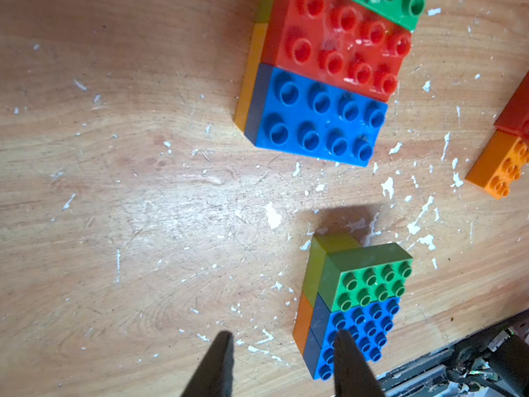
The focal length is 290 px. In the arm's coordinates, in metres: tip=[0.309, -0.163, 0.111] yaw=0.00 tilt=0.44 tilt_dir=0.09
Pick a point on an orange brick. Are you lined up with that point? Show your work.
Orange brick: pixel (497, 167)
Where the gripper would land: (216, 209)
Gap right in the image ≈ 0.233 m
Gap up in the image ≈ -0.006 m, ignoring height (the point only appears above the landing spot because of the viewpoint)
Image right, in the arm's axes = (cos(yaw), sin(yaw)) = (cos(0.00), sin(0.00)) = (1.000, 0.000)
Image up, in the arm's axes = (-sin(yaw), cos(yaw)) = (0.000, 1.000)
Move = gap right × image right + gap up × image up = 0.233 × (1.000, 0.000) + (-0.006) × (0.000, 1.000) = (0.233, -0.006) m
Target = tip + move = (0.309, -0.163) + (0.233, -0.006) = (0.542, -0.169) m
Length of the move = √(0.233² + (-0.006)²) = 0.233 m
Lined up (within 0.02 m)? 0.233 ≥ 0.02, so no
